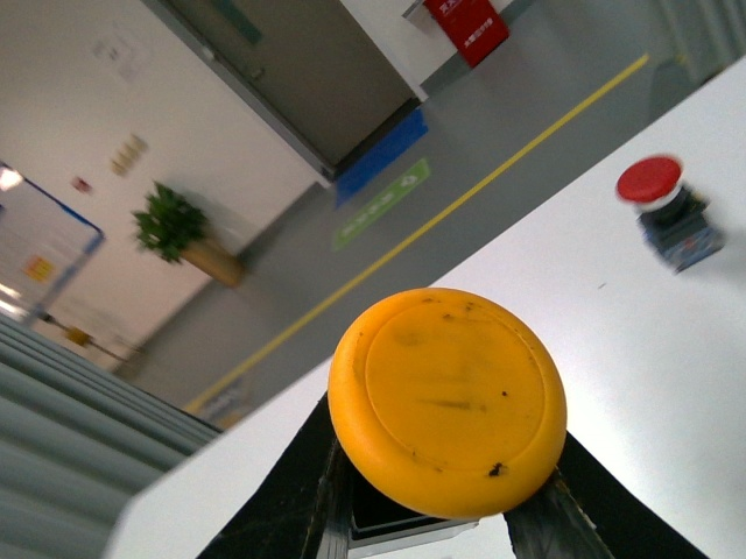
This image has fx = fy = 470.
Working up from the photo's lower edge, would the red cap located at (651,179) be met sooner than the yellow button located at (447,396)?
no
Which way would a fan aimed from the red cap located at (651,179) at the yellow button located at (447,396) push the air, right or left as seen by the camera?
left
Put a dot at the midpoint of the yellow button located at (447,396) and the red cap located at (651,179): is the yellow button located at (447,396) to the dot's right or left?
left
